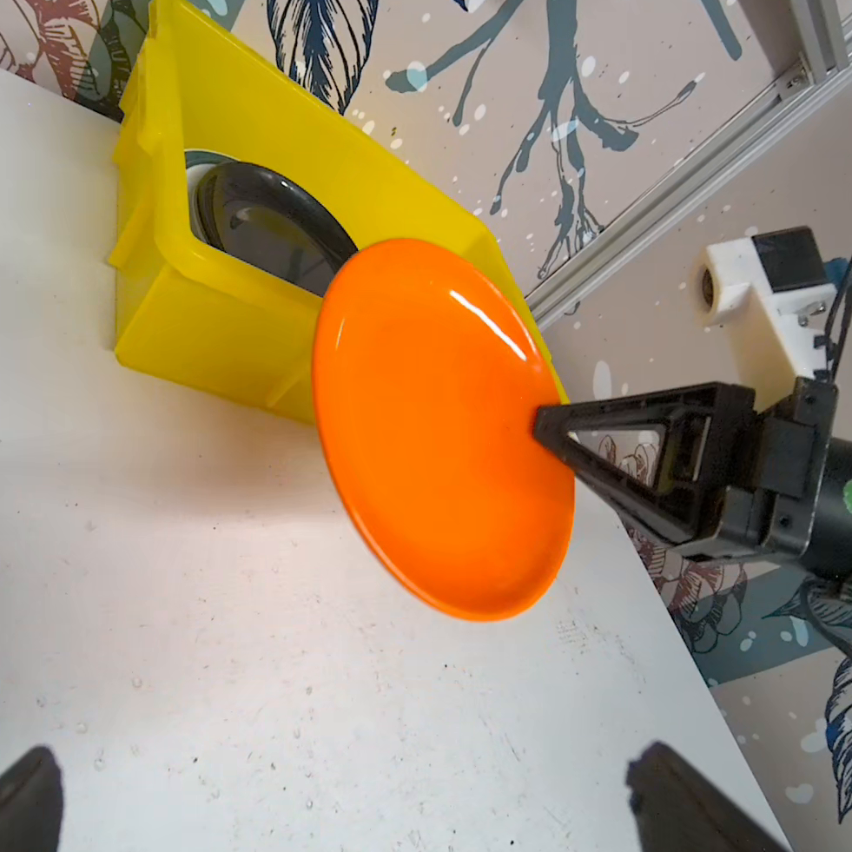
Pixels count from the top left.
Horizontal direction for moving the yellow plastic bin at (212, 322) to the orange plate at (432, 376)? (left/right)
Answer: Right.
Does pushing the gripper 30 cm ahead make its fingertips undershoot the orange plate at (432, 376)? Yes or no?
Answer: No.
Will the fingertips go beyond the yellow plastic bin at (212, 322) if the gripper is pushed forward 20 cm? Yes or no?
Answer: No.
